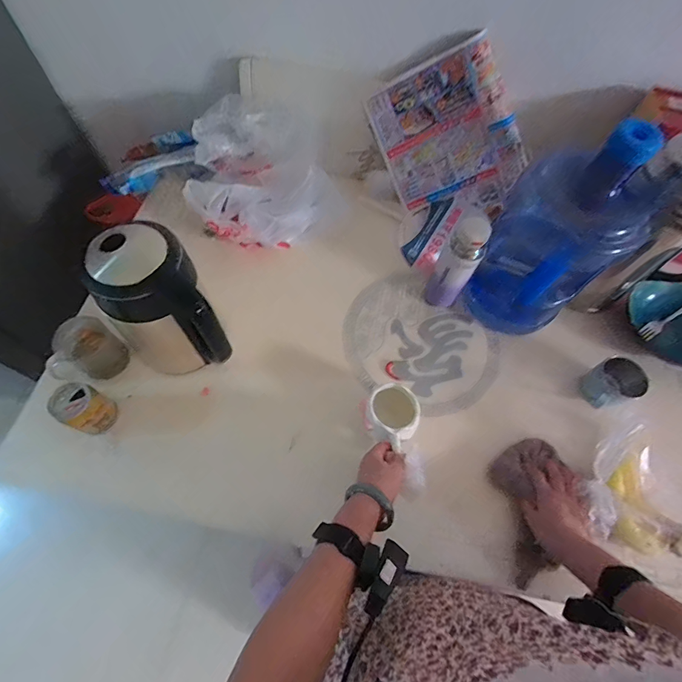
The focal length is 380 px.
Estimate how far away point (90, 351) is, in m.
0.601
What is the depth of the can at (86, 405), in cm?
59.5
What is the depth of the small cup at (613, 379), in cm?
67.8
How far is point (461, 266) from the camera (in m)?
0.669
